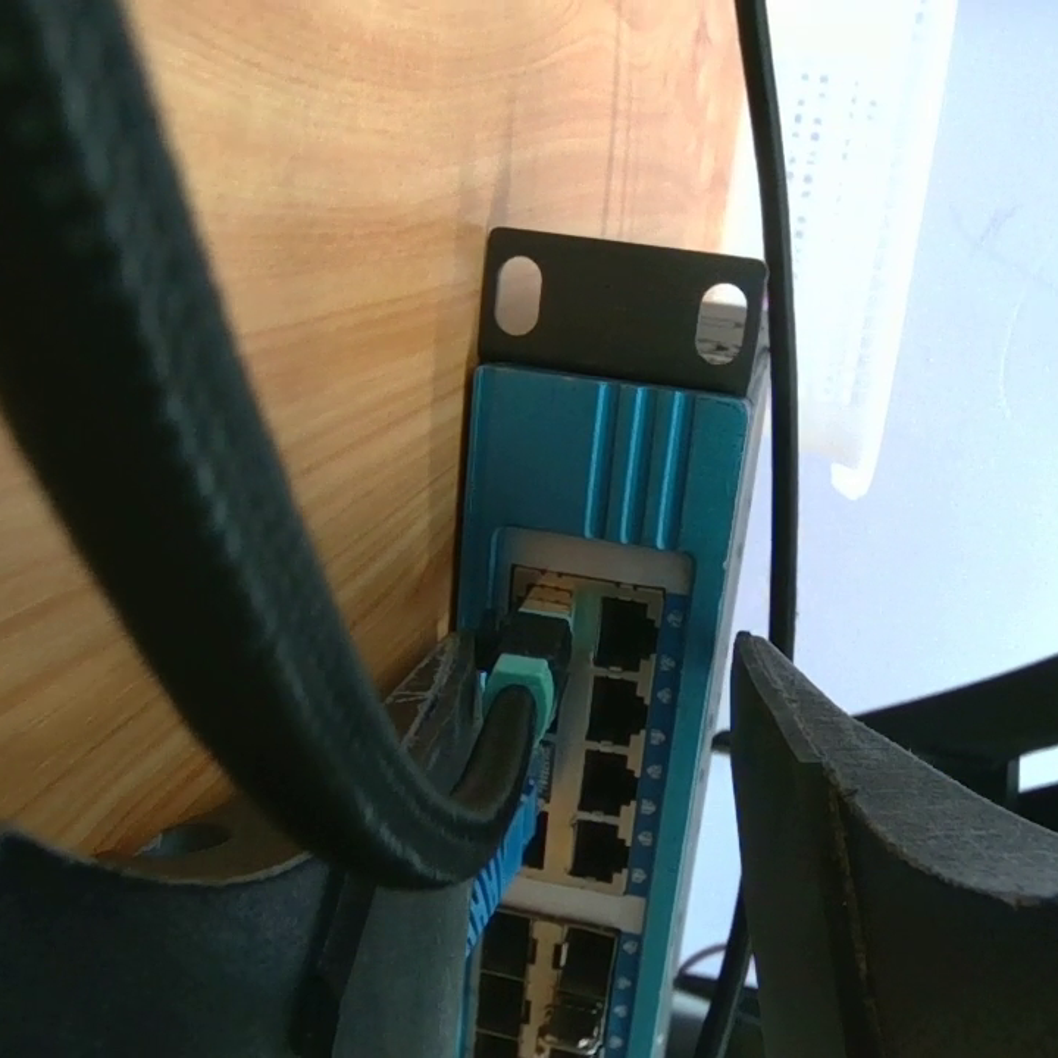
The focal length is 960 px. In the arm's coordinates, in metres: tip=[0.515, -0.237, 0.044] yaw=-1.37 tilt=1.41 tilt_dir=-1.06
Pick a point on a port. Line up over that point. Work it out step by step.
Port: at (631, 634)
Spot straight below the gripper: (616, 659)
Error right in the image: about 0.001 m
Error up in the image: about 0.004 m
Image right, in the arm's axes = (cos(yaw), sin(yaw)) = (cos(-1.37), sin(-1.37)) = (0.199, -0.980)
Image up, in the arm's axes = (-sin(yaw), cos(yaw)) = (0.980, 0.199)
Move = error right * image right + error up * image up = 0.001 * (0.199, -0.980) + 0.004 * (0.980, 0.199) = (0.004, 0.000) m
New position = tip + move = (0.515, -0.237) + (0.004, 0.000) = (0.519, -0.237) m
Distance to move = sqrt(0.004^2 + 0.000^2) = 0.004 m
Lined up to begin with (within 0.02 m)? 0.004 < 0.02, so yes
